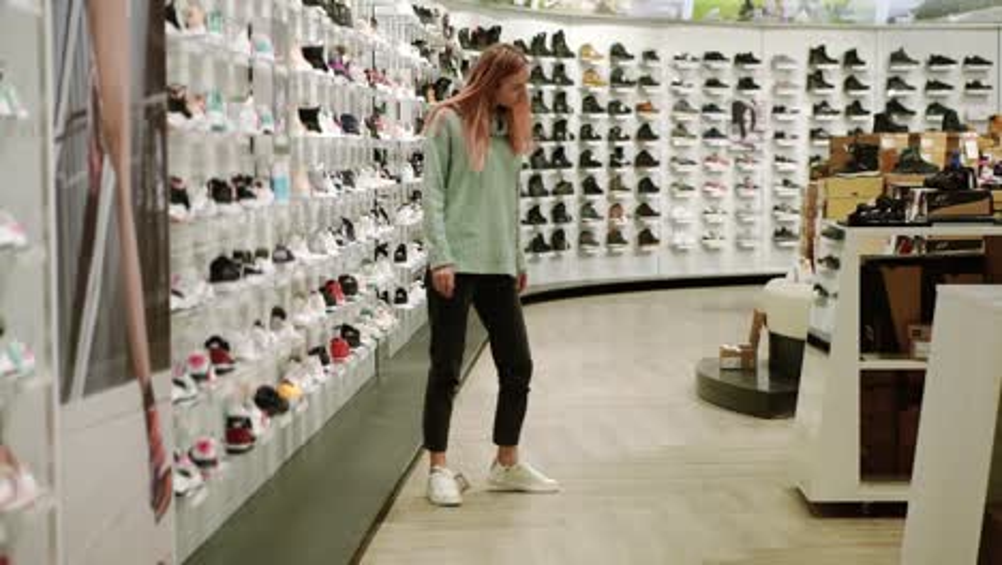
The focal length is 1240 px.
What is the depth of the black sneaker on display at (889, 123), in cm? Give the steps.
Endpoints: (872, 128), (908, 129)
Real size ≈ 28.4 cm
Size in the image = √((908 − 872)² + (129 − 128)²) = 36 px
Depth = focal length × real size / size in the image = 1240 × 28.4 / 36 = 978.2 cm
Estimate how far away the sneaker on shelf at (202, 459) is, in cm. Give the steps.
Endpoints: (205, 436), (205, 477)
Real size ≈ 13.2 cm
Size in the image = 477 − 436 = 41 px
Depth = focal length × real size / size in the image = 1240 × 13.2 / 41 = 399.2 cm
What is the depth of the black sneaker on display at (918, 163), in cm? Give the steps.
Endpoints: (894, 166), (939, 168)
Real size ≈ 26.6 cm
Size in the image = √((939 − 894)² + (168 − 166)²) = 45 px
Depth = focal length × real size / size in the image = 1240 × 26.6 / 45 = 733.0 cm
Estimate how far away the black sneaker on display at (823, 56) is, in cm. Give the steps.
Endpoints: (807, 60), (839, 60)
Real size ≈ 37.9 cm
Size in the image = 839 − 807 = 32 px
Depth = focal length × real size / size in the image = 1240 × 37.9 / 32 = 1468.6 cm
